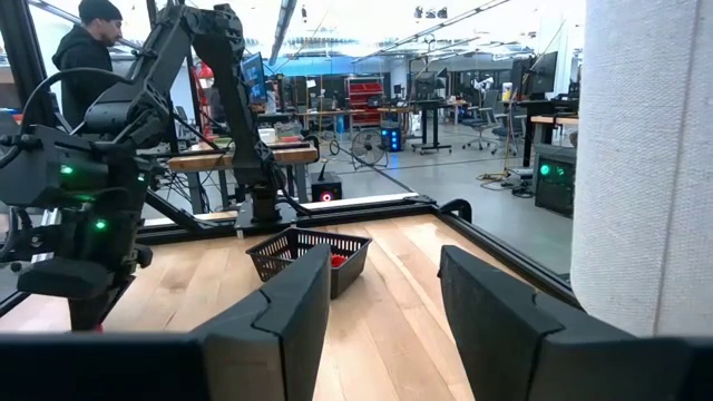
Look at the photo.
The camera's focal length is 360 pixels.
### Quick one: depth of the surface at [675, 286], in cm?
Approximately 11.7 cm

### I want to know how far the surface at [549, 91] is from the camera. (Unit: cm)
Approximately 356.1 cm

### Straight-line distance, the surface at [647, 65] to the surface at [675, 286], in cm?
Approximately 7.2 cm

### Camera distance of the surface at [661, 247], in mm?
Approximately 117 mm

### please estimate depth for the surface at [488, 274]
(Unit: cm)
Approximately 8.3 cm

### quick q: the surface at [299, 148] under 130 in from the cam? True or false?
True

